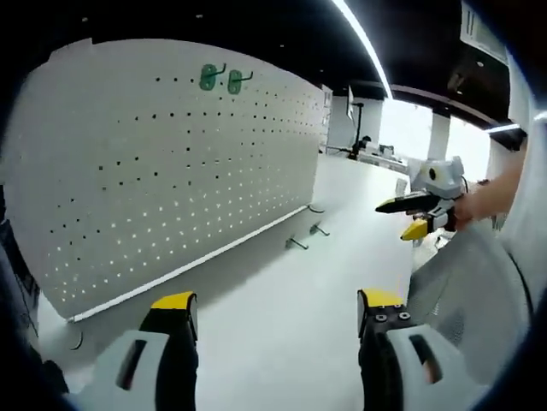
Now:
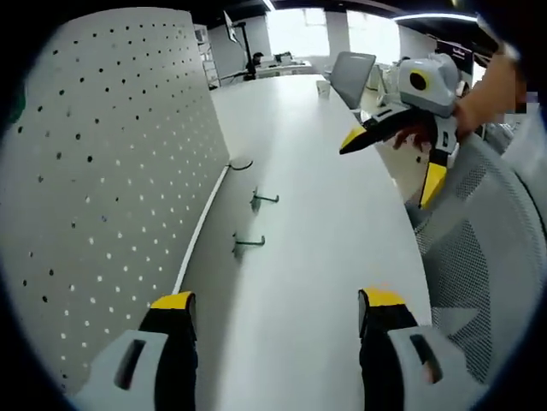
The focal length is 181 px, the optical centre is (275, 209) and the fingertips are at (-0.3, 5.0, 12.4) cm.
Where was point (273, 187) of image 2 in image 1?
[330, 228]
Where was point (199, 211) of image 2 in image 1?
[274, 217]
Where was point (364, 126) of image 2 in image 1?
[395, 199]
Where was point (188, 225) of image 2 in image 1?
[262, 219]
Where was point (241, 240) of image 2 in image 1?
[294, 239]
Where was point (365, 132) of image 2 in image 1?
[393, 202]
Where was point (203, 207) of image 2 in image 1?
[278, 217]
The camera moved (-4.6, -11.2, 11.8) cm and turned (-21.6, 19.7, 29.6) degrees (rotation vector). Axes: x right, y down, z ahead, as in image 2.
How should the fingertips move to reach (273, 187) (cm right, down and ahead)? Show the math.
Same point in image 1: (330, 228)
Lens distortion: small
With the camera's turn undone = (330, 228) rotated by (21.6, -19.7, -29.6) degrees = (254, 147)
Parallax in y = 147 - 187 = -40 px
Pixels from centre = 147 - 209 = -62 px
Depth = (focal length * move down - pixels from centre * move ahead) / parallax = (181 * (-11.2) - (-62) * 11.8) / (-40) = (-2027.2 - (-731.6)) / (-40) = -1295.6 / (-40) = 32.4 cm
Right of the camera = (x - centre x) * depth / focal length = (273 - 275) * 32.4 / 181 = -0.4 cm
Down from the camera = (y - centre y) * depth / focal length = (187 - 209) * 32.4 / 181 = -3.9 cm
From the fingertips = (right, down, depth) - fingertips = (-0.4, -3.9, 32.4) - (-0.3, 5.0, 12.4) = (-0.1, -8.9, 20.0) cm
Would closing now pinch that exact spot? no
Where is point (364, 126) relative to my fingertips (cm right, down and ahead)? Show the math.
Same point in image 1: (395, 199)
Lens distortion: too large to triangulate
Depth ≈ 19.4 cm
Right of the camera ≈ 11.3 cm
Down from the camera ≈ -10.6 cm
From the fingertips = (right, down, depth) - fingertips = (11.3, -10.6, 19.4) - (-0.3, 5.0, 12.4) = (11.6, -15.6, 7.0) cm
Would closing now pinch that exact spot? no
